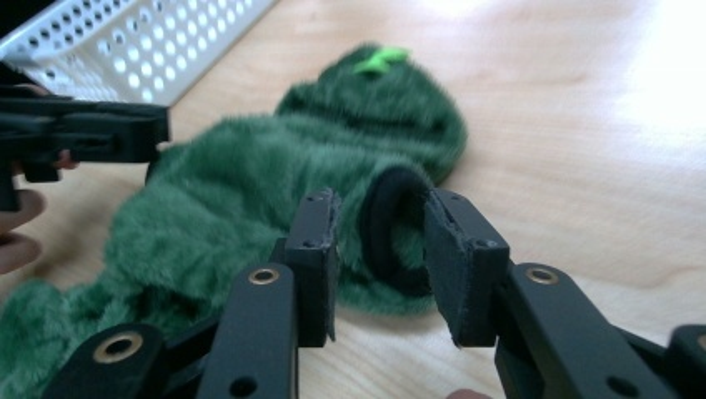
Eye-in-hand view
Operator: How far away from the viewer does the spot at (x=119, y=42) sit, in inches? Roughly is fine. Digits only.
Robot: 11
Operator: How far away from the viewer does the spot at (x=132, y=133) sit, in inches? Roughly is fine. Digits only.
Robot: 7
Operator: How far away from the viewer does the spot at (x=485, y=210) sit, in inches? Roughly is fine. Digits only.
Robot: 6
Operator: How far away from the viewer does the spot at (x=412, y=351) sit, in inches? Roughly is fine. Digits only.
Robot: 5
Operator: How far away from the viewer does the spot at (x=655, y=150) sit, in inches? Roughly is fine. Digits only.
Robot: 6
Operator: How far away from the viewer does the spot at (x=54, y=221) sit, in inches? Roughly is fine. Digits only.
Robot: 11
